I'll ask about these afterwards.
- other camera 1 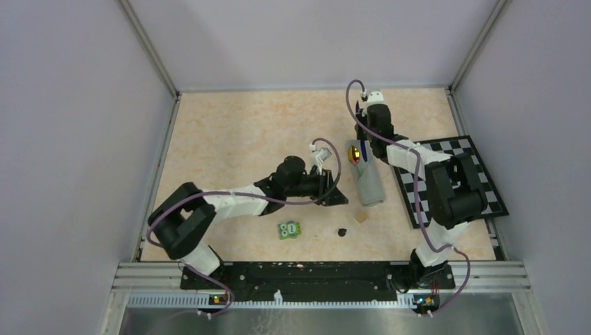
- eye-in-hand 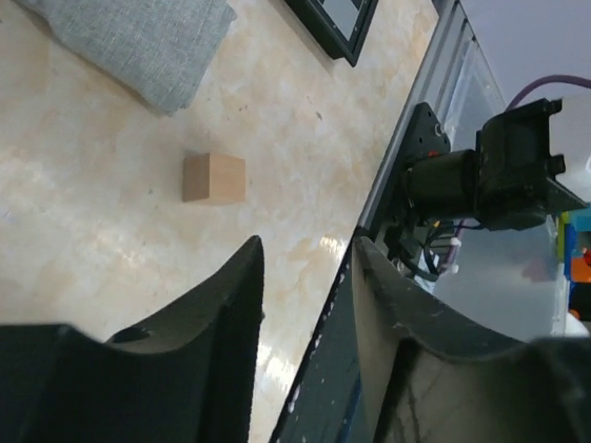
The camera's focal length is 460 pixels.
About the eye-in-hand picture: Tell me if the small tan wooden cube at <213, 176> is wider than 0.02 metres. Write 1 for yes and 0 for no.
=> 1
